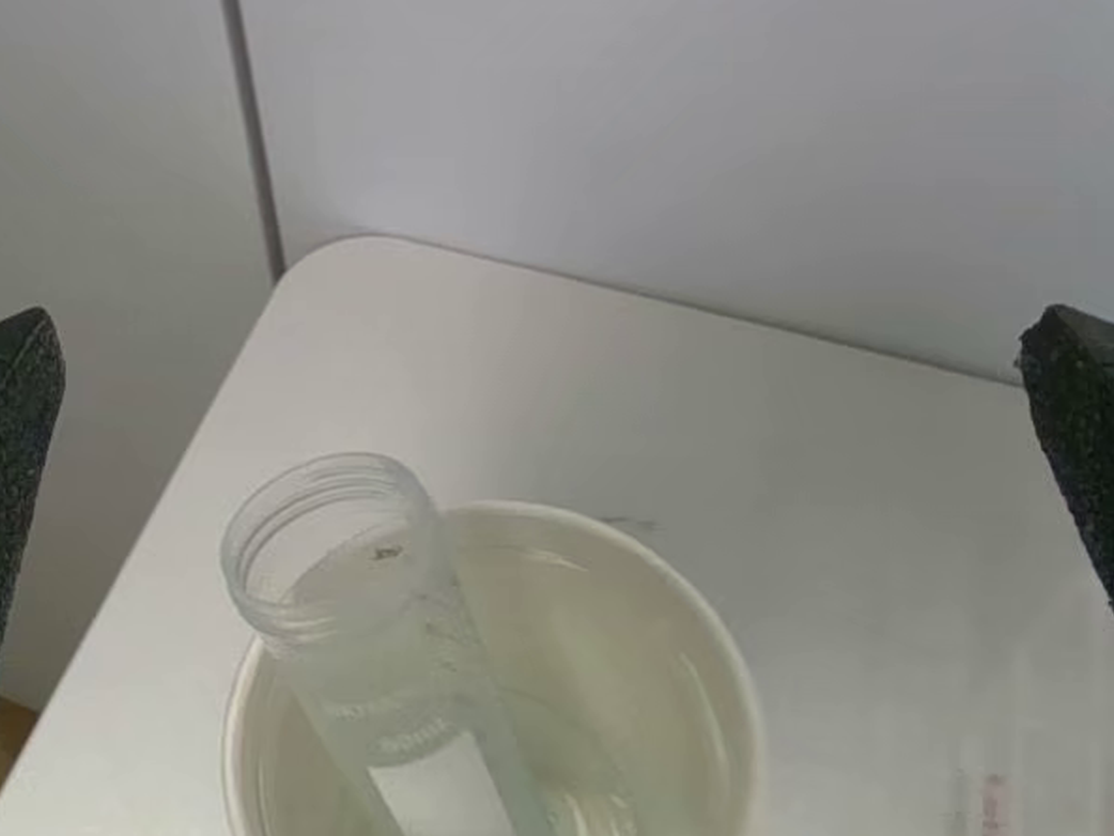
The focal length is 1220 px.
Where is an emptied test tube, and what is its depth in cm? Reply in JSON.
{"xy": [335, 543], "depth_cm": 21.1}
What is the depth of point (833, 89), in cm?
27.4
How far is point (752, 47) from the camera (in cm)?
27.3
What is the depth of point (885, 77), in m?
0.268
